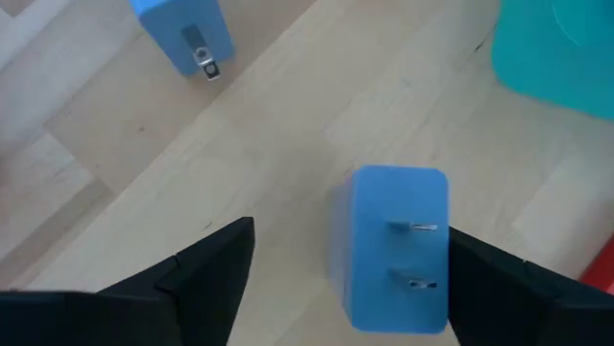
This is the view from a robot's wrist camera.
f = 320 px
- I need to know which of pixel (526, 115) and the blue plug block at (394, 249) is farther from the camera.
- Pixel (526, 115)
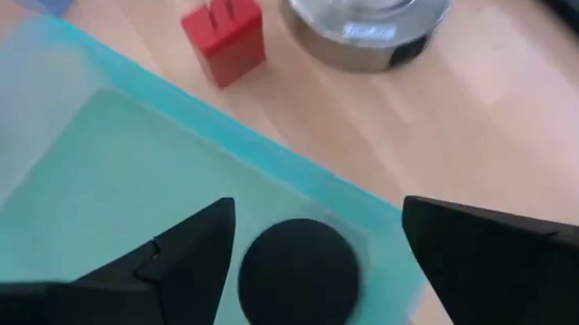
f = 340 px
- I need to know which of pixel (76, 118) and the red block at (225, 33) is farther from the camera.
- Pixel (76, 118)
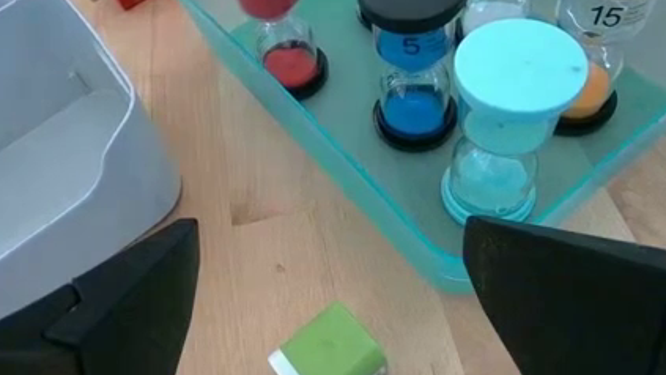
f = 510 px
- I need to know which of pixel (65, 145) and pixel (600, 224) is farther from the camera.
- Pixel (65, 145)
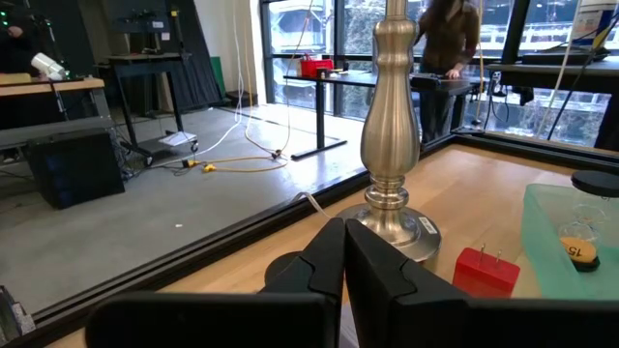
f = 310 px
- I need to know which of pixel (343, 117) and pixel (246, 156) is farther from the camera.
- Pixel (343, 117)
